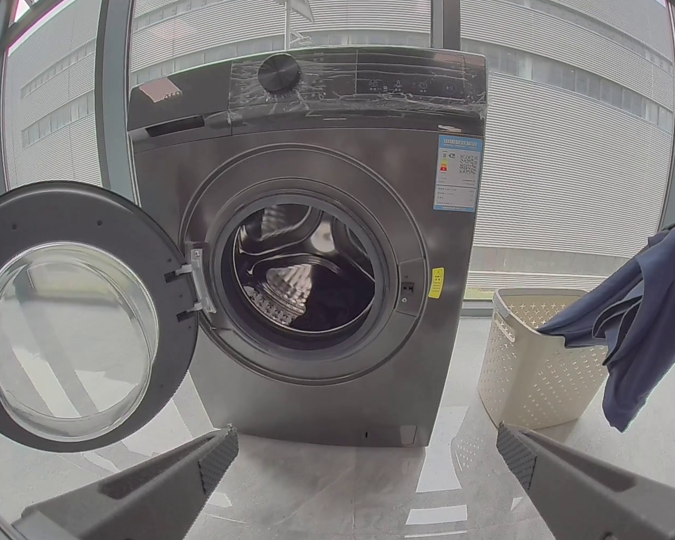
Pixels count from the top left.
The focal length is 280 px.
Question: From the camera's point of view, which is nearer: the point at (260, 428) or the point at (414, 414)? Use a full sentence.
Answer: Weighing the point at (260, 428) against the point at (414, 414) for camera distance, the nearer is the point at (414, 414).

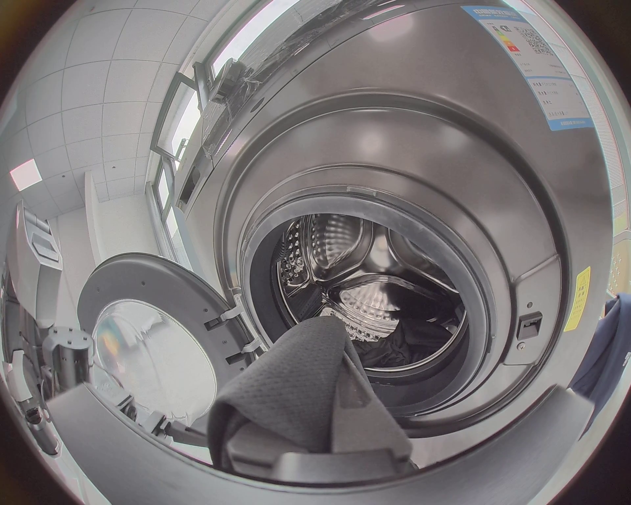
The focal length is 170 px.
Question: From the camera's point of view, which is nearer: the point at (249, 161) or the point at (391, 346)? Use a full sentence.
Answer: Weighing the point at (249, 161) against the point at (391, 346) for camera distance, the nearer is the point at (249, 161).

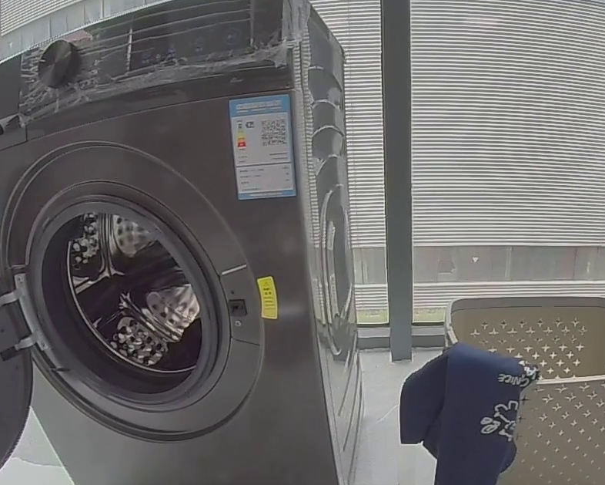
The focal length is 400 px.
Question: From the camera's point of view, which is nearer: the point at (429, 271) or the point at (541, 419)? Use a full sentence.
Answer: Weighing the point at (429, 271) against the point at (541, 419) for camera distance, the nearer is the point at (541, 419).

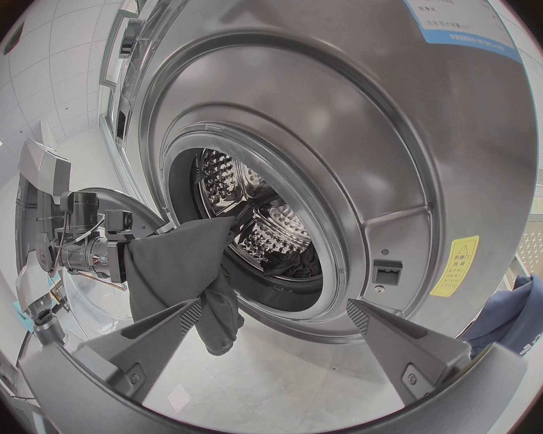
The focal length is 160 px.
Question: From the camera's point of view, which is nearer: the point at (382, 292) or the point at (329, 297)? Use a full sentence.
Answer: Weighing the point at (382, 292) against the point at (329, 297) for camera distance, the nearer is the point at (382, 292).

